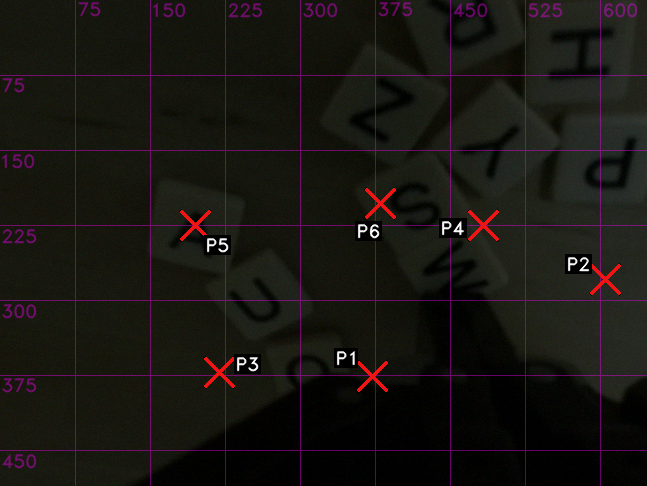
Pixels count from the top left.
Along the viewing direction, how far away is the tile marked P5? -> 16.4cm
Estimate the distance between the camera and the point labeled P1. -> 18.9cm
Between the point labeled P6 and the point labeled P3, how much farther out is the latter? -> 3.2cm
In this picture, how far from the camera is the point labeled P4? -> 16.5cm
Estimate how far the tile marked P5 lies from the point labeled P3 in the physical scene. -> 4.6cm
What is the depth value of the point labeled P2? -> 17.1cm
